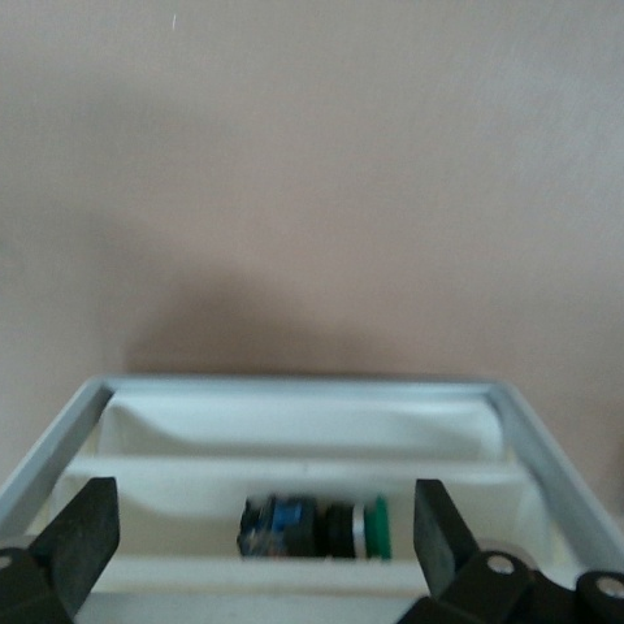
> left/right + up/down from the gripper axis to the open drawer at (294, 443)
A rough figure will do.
Right 8 mm, down 38 mm.
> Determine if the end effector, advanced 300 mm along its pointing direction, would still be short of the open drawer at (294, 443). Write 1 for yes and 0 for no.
0
